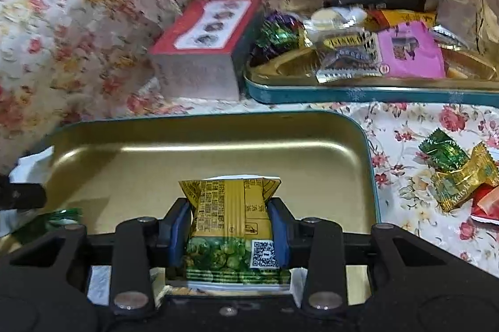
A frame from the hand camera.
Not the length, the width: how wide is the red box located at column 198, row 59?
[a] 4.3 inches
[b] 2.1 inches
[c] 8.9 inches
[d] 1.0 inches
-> [a]
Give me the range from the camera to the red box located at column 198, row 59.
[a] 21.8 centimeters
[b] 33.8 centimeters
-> [b]
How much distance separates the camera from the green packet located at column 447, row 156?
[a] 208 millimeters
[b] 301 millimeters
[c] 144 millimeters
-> [a]
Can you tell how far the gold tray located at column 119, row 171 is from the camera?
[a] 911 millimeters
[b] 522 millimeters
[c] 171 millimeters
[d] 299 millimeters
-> [d]
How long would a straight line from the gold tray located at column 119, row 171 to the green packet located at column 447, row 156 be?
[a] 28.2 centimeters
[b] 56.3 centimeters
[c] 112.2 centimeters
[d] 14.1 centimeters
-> [a]
